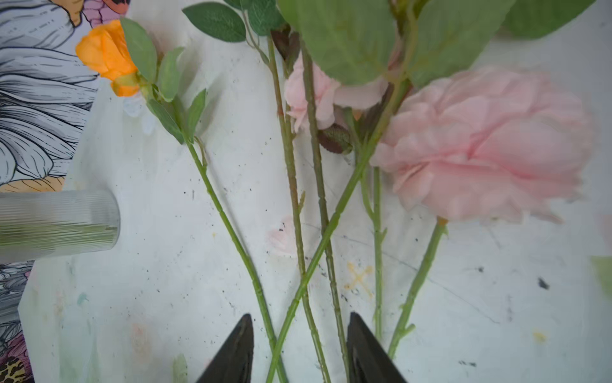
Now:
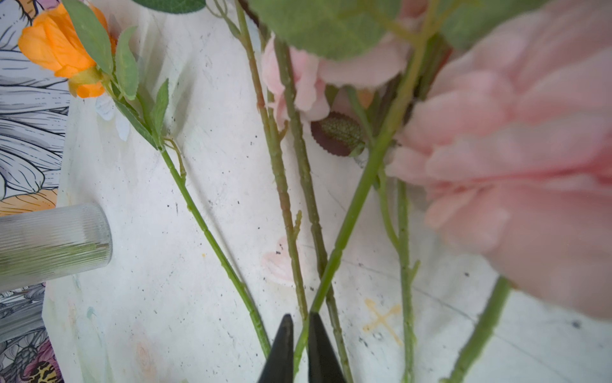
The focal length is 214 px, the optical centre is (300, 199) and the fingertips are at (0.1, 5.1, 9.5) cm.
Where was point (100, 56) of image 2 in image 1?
[144, 65]
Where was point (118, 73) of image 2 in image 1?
[160, 80]
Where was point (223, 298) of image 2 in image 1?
[228, 272]
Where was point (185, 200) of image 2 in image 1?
[205, 185]
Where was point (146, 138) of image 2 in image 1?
[173, 134]
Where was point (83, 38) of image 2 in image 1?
[131, 50]
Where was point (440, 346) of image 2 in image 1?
[399, 295]
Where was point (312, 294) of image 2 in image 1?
[307, 261]
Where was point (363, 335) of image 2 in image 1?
[344, 292]
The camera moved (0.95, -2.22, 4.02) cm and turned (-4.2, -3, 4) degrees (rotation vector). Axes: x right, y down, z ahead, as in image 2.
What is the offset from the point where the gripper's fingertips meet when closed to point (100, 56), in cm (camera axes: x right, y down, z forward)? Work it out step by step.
Same point in image 1: (144, 65)
Lens distortion: small
Without the rotation = (144, 65) rotated by (4.2, 3, -4) degrees = (144, 59)
Disparity in x = 144 - 100 = 44 px
Pixels from centre = 144 - 300 = -156 px
Depth = (focal length × move right - pixels from centre × move ahead) / disparity = (214 × 0.95 - (-156) × 4.02) / 44 = (203.3 - (-627.12)) / 44 = 830.42 / 44 = 18.9 cm
Right of the camera ≈ -17.6 cm
Down from the camera ≈ -11.8 cm
From the fingertips = (right, down, depth) - fingertips = (-17.6, -11.8, 18.9) - (0.1, 5.1, 9.5) = (-17.7, -16.9, 9.4) cm
Between the fingers? no
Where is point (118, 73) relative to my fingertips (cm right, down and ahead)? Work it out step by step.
Same point in image 1: (160, 80)
Lens distortion: small
Without the rotation = (160, 80) rotated by (4.2, 3, -4) degrees = (162, 73)
Disparity in x = 162 - 118 = 44 px
Pixels from centre = 162 - 300 = -138 px
Depth = (focal length × move right - pixels from centre × move ahead) / disparity = (214 × 0.95 - (-138) × 4.02) / 44 = (203.3 - (-554.76)) / 44 = 758.06 / 44 = 17.2 cm
Right of the camera ≈ -14.6 cm
Down from the camera ≈ -9.5 cm
From the fingertips = (right, down, depth) - fingertips = (-14.6, -9.5, 17.2) - (0.1, 5.1, 9.5) = (-14.7, -14.6, 7.7) cm
Between the fingers? no
